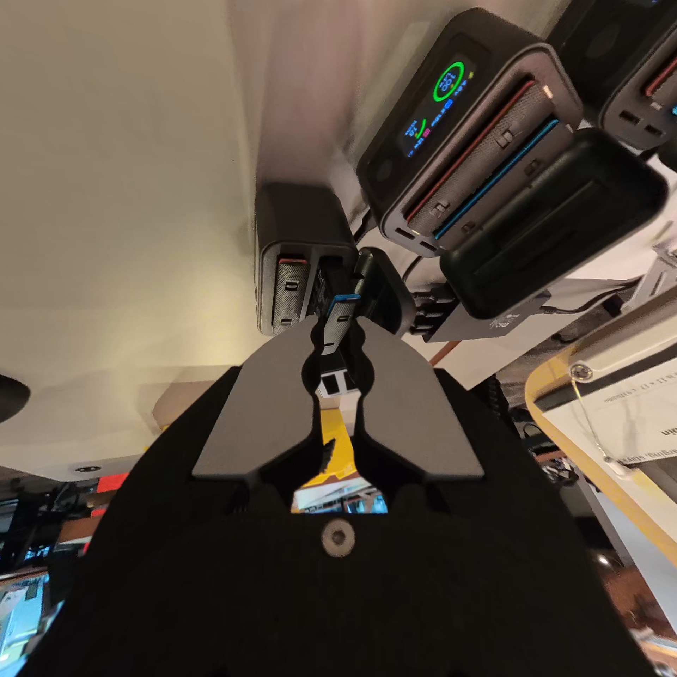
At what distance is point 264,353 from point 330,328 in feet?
0.159

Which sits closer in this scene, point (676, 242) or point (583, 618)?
point (583, 618)

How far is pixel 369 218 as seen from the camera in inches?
6.51

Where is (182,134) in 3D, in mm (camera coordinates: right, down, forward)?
(-68, -89, 124)

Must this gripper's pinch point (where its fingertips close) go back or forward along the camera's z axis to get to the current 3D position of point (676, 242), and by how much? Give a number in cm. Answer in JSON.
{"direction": "forward", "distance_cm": 11.0}

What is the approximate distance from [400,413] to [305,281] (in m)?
0.087

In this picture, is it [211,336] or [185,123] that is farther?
[211,336]

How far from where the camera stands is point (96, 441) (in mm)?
400

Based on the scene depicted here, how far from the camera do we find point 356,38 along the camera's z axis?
11.0 centimetres

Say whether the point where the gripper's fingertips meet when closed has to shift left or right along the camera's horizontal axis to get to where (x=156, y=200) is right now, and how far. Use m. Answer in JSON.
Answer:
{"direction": "left", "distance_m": 0.093}

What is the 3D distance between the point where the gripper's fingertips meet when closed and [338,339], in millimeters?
13

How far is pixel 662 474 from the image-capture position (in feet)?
0.621

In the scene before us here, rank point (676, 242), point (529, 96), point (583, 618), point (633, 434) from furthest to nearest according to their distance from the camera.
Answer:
point (676, 242)
point (633, 434)
point (529, 96)
point (583, 618)

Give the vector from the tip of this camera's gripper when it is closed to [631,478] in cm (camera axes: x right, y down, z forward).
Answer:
(21.1, 10.9, 6.0)

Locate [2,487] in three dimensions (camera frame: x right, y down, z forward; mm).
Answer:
(-2948, 1303, 2490)

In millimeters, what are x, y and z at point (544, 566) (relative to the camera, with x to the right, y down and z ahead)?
(35, 39, 49)

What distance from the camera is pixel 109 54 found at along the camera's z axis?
0.101m

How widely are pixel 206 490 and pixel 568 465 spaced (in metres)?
2.260

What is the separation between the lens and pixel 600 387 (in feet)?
0.635

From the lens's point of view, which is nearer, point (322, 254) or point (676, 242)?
point (322, 254)

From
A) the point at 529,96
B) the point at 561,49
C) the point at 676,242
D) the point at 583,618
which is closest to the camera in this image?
the point at 583,618

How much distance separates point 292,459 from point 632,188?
145 mm

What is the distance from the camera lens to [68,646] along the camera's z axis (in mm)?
41

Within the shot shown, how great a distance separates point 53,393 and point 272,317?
0.273m

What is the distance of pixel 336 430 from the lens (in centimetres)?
46.8

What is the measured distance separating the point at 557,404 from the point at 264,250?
0.244 meters

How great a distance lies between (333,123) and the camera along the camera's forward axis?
0.435 ft
